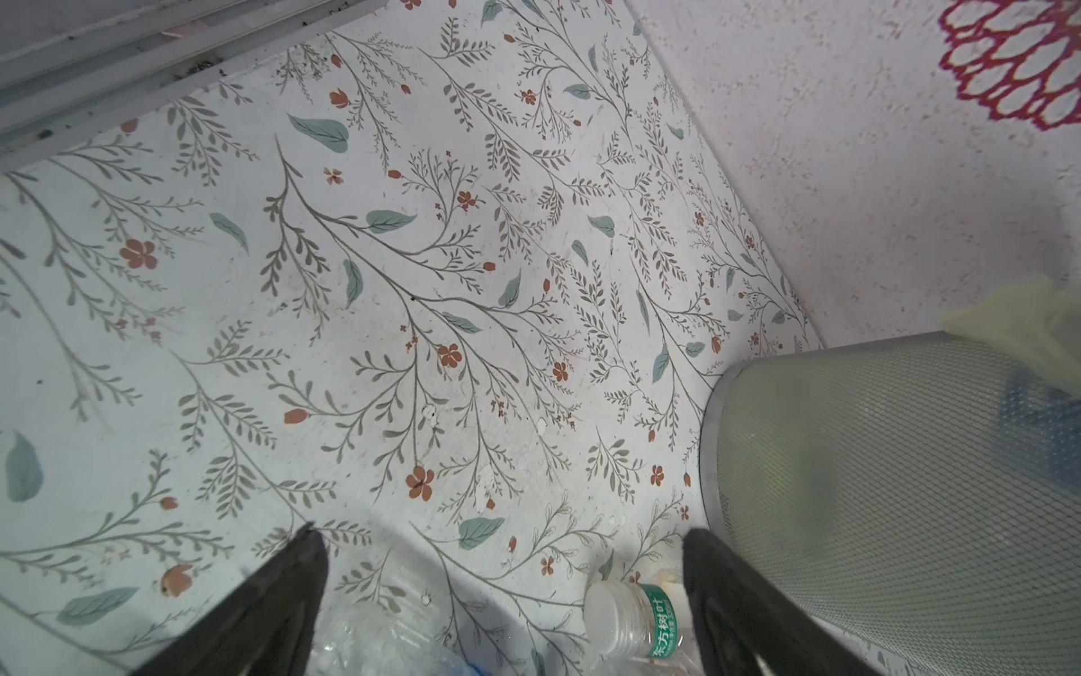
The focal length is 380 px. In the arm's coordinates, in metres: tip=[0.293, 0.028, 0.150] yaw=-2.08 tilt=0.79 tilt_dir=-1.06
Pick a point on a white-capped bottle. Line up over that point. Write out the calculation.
White-capped bottle: pixel (631, 621)
Going straight down, the gripper lands at: (387, 472)
Gap right in the image ≈ 0.150 m
Gap up in the image ≈ -0.093 m
Image right, in the arm's axes = (cos(yaw), sin(yaw)) = (cos(-2.08), sin(-2.08)) = (-0.487, -0.873)
Image up, in the arm's axes = (-sin(yaw), cos(yaw)) = (0.873, -0.487)
Move = gap right × image right + gap up × image up = 0.150 × (-0.487, -0.873) + (-0.093) × (0.873, -0.487) = (-0.154, -0.086) m
Target = tip + move = (0.293, 0.028) + (-0.154, -0.086) = (0.139, -0.058) m
Distance to move = √((-0.154)² + (-0.086)²) = 0.176 m
Lined up before moving (within 0.02 m)? 0.176 ≥ 0.02, so no
